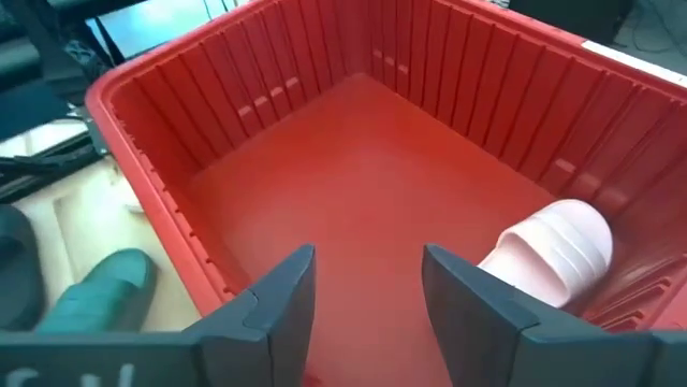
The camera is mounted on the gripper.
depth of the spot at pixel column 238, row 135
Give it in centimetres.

It's roughly 58.4 cm from the lens.

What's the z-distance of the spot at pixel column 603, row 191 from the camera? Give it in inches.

16.3 in from the camera.

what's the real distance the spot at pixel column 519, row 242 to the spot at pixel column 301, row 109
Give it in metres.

They're about 0.419 m apart.

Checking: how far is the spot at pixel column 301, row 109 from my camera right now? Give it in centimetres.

The depth is 63.3 cm.

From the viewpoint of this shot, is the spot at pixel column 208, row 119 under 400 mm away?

Nope.

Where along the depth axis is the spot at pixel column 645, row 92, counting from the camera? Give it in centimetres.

The depth is 32.3 cm.

